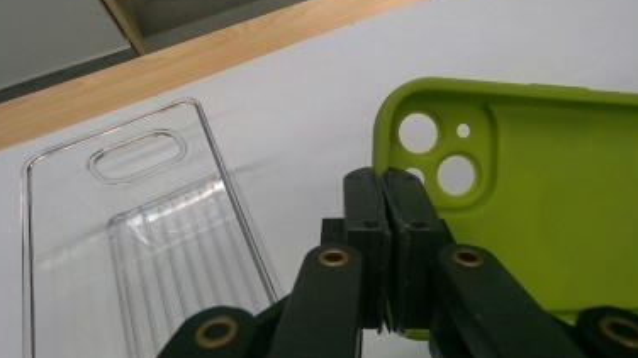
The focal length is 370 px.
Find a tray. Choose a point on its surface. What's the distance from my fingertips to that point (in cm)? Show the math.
Where the fingertips would meet: pixel (373, 202), depth ≈ 11.4 cm
Tray: pixel (145, 253), depth ≈ 25.0 cm
Forward = object depth − fingertip depth = 25.0 − 11.4 = 13.6 cm
Right of the fingertips ≈ -14.4 cm
Down from the fingertips ≈ 4.4 cm
Total distance = √(forward² + right² + down²) = √(13.6² + (-14.4)² + 4.4²) = 20.3 cm
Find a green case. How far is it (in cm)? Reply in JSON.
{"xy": [557, 167], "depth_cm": 9.9}
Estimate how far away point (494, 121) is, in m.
0.10
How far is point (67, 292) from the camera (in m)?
0.24
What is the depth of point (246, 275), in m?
0.23
